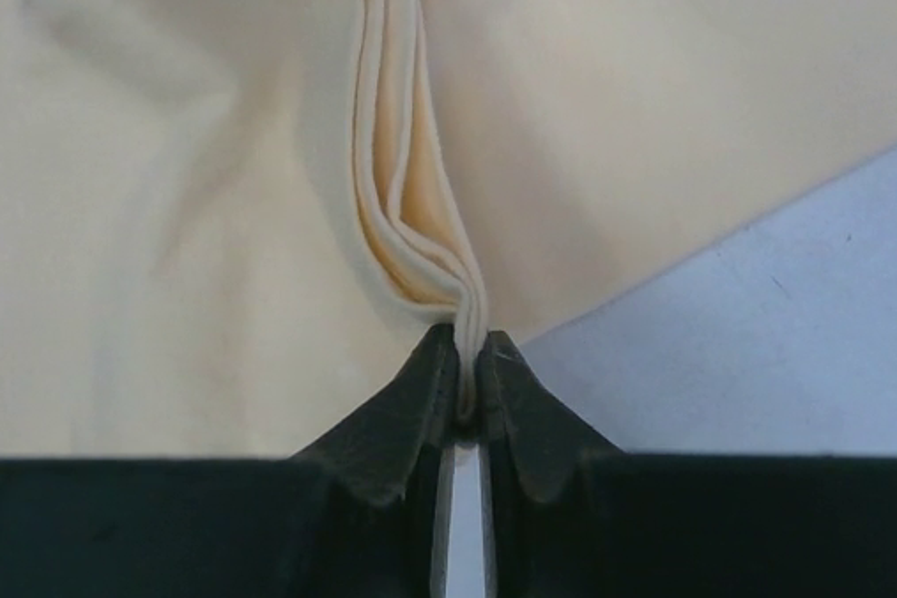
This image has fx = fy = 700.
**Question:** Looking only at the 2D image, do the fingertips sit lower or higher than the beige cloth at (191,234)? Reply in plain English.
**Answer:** The fingertips are lower in the 2D image.

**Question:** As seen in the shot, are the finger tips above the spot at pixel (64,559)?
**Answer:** Yes.

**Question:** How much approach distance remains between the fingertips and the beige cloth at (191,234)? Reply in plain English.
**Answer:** Along the gripper's pointing direction, the beige cloth at (191,234) lies ahead of the fingertips by 4.7 cm.

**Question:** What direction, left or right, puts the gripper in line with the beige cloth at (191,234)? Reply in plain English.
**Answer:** Measured against the claw, the beige cloth at (191,234) lies left.

